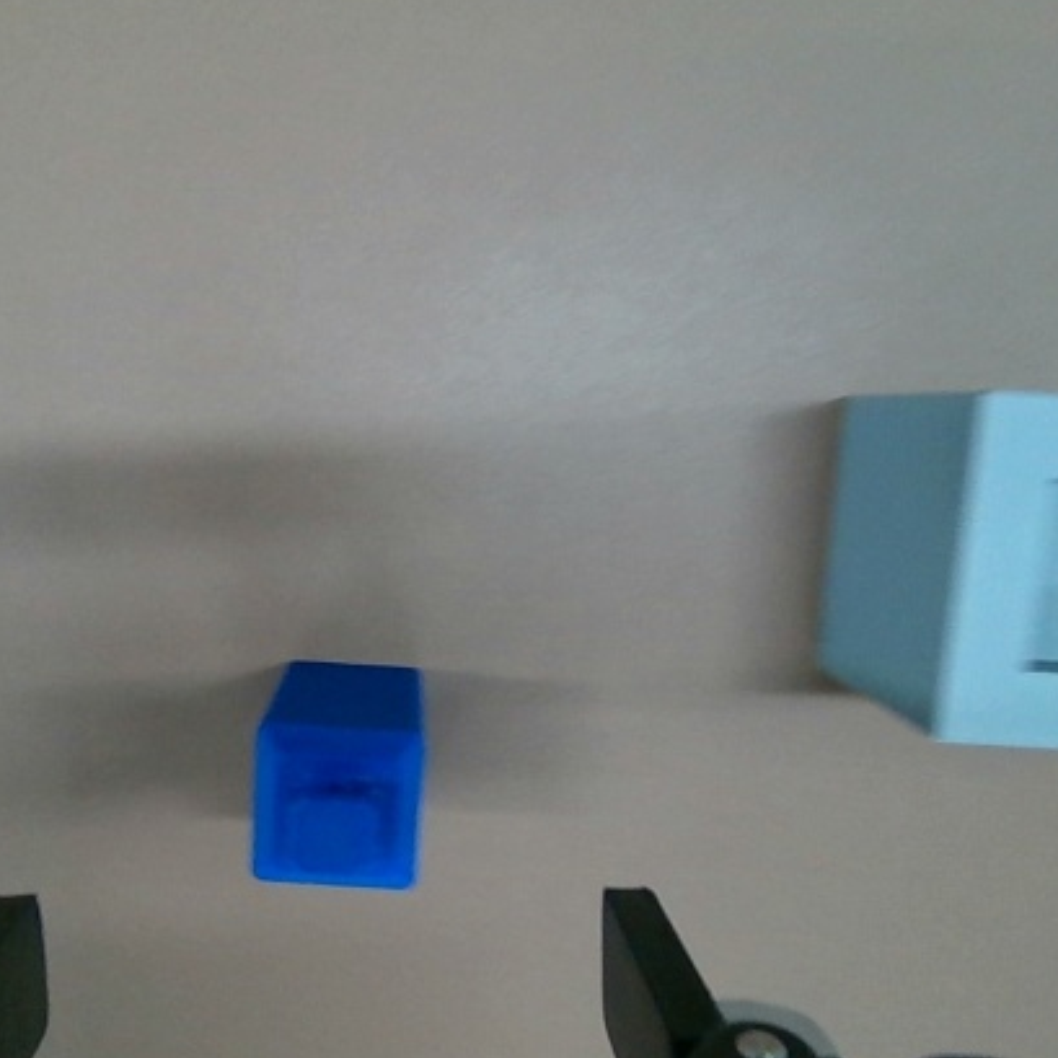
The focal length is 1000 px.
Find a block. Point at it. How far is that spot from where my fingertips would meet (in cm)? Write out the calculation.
Where the fingertips would meet: at (332, 890), depth ≈ 15.5 cm
Block: at (1017, 565), depth ≈ 25.1 cm
Ahead = object depth − fingertip depth = 25.1 − 15.5 = 9.6 cm
Right of the fingertips ≈ 16.8 cm
Down from the fingertips ≈ -4.9 cm
Distance = √(ahead² + right² + down²) = √(9.6² + 16.8² + (-4.9)²) = 20.0 cm
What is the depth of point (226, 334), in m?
0.324
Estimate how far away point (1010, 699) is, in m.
0.255
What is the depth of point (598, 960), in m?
0.352
